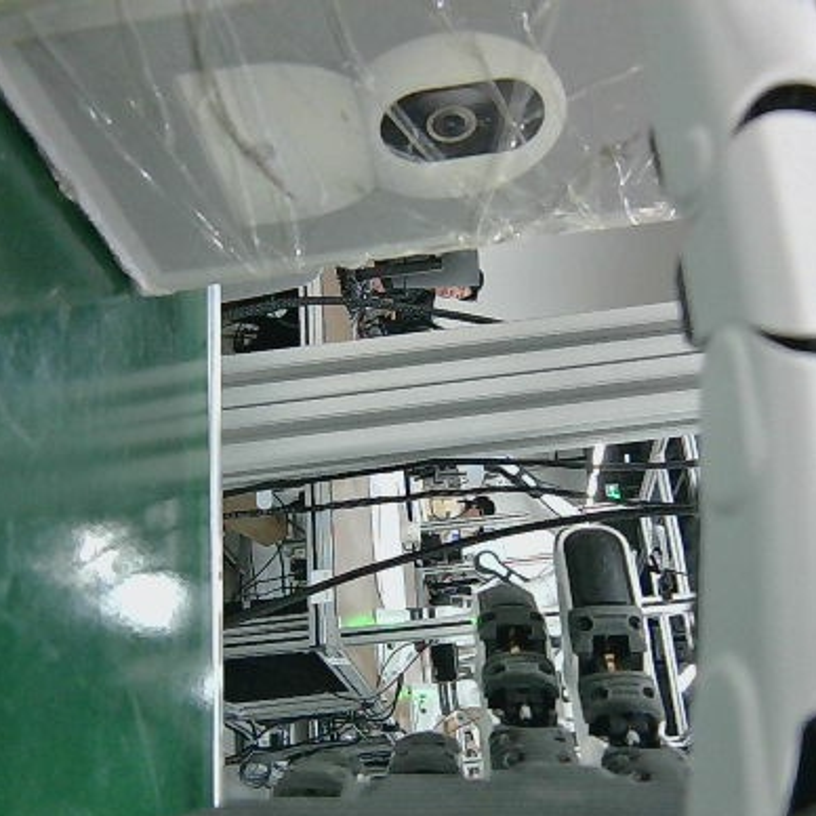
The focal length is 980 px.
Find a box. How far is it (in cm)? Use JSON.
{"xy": [362, 125], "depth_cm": 20.7}
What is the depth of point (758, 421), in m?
0.074
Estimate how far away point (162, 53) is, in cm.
18.6
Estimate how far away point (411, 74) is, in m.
0.195
